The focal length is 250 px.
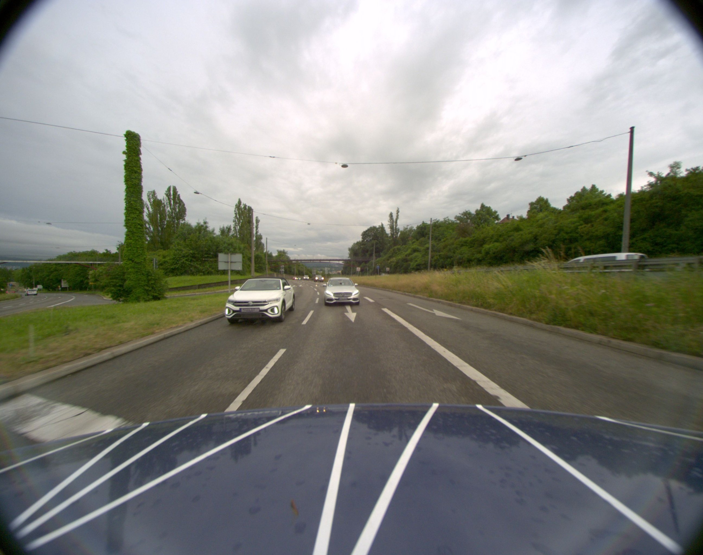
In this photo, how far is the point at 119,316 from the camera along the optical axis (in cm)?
1056

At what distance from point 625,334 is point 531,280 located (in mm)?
5360

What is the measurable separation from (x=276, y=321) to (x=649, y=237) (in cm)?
2779

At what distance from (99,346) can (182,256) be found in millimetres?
36940

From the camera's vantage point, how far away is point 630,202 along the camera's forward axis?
22.5 meters

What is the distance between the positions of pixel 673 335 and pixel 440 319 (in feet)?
17.7

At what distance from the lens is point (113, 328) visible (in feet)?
25.5

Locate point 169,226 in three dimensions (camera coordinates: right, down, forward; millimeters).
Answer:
(-56935, -16587, 76497)

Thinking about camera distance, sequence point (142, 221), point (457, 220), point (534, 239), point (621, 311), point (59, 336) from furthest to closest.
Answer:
1. point (457, 220)
2. point (534, 239)
3. point (142, 221)
4. point (59, 336)
5. point (621, 311)

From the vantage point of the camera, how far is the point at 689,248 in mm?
16635

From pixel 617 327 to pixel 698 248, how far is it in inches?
824

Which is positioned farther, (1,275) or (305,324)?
(1,275)

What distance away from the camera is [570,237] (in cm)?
2478

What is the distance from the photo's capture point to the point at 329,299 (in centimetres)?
1221

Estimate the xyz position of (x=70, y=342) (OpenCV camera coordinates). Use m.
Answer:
(-7.38, 1.61, 6.45)

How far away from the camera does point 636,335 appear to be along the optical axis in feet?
15.6

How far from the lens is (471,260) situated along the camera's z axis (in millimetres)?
39367

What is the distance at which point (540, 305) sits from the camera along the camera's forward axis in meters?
7.66

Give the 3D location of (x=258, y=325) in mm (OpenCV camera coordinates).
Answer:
(-3219, 1538, 8373)

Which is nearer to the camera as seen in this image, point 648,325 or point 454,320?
point 648,325

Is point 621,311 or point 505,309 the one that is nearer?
point 621,311

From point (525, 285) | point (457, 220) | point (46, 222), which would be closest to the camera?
point (525, 285)

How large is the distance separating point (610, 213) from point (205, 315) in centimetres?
3342
